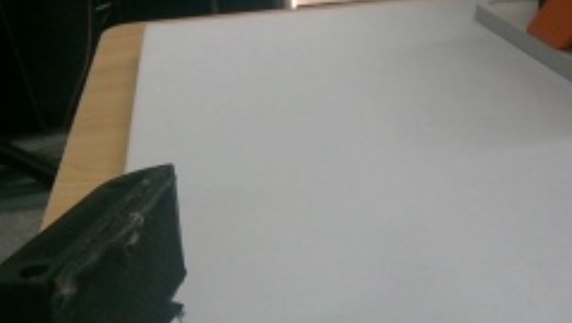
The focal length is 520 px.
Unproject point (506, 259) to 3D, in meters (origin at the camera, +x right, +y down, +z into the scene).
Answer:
(0.079, 0.035, 0.178)

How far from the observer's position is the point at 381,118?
276mm

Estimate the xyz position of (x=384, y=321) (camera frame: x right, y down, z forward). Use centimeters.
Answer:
(3.1, 5.1, 16.1)

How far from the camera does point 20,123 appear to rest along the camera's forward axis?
1.538 m

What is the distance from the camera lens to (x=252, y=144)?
0.264 metres

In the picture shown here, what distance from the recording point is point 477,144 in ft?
0.808

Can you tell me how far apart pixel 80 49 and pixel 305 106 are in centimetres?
130.3

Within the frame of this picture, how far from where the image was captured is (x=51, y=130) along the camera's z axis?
1561 mm

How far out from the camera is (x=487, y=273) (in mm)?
174

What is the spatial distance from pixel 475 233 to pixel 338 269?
55mm

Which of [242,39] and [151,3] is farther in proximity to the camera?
[151,3]

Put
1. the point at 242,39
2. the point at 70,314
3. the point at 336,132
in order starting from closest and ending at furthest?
1. the point at 70,314
2. the point at 336,132
3. the point at 242,39

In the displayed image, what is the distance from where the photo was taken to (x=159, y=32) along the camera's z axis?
42.0cm

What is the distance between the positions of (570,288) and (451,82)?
170 mm

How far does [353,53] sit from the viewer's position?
35.8cm

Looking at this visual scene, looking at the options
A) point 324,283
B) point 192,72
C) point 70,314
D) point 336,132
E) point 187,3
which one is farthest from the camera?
point 187,3

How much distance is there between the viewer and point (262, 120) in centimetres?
28.5

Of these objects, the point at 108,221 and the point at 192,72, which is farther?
the point at 192,72

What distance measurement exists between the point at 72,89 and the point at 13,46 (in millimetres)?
169

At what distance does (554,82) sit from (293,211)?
192 millimetres

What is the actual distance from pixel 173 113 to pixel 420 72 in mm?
151

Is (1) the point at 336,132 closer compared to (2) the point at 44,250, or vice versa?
(2) the point at 44,250

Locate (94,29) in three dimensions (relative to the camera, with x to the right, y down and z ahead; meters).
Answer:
(-0.484, -0.337, 1.413)
